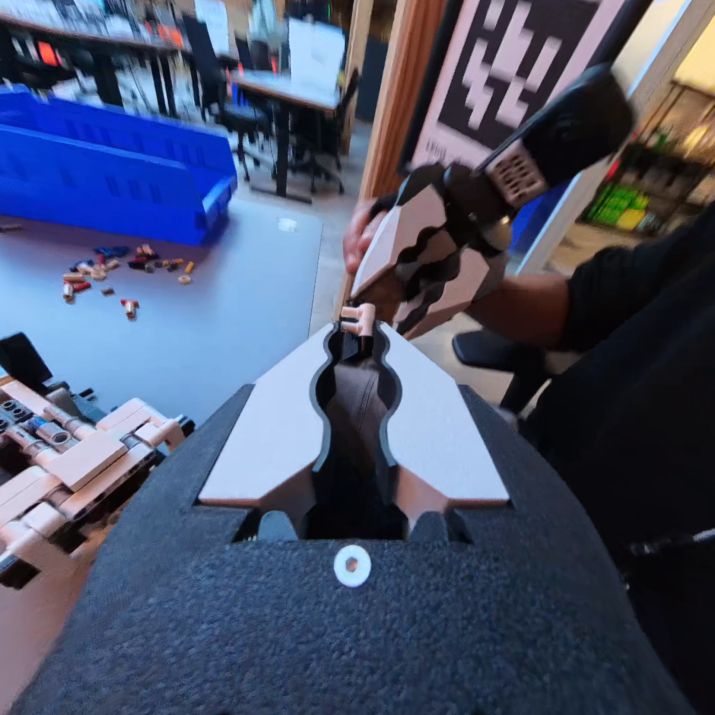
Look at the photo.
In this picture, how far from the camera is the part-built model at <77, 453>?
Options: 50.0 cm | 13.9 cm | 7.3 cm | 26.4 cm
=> 13.9 cm
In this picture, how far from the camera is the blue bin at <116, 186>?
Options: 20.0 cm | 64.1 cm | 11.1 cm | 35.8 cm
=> 35.8 cm
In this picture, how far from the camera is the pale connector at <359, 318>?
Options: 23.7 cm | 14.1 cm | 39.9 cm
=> 14.1 cm
